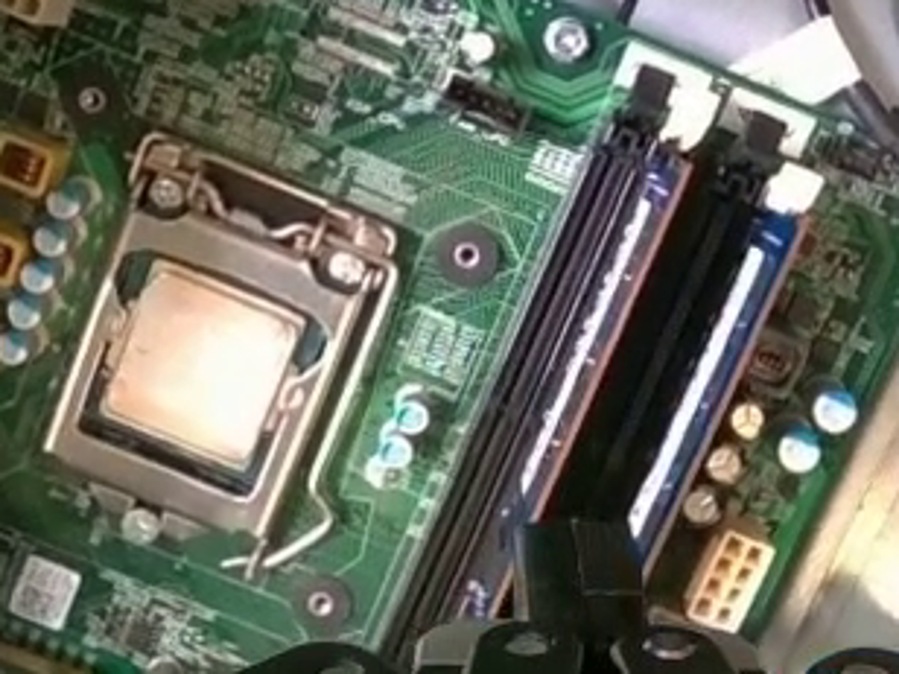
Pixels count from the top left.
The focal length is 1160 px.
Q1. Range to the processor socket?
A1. 21.4 centimeters

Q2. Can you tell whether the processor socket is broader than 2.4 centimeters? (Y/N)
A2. Y

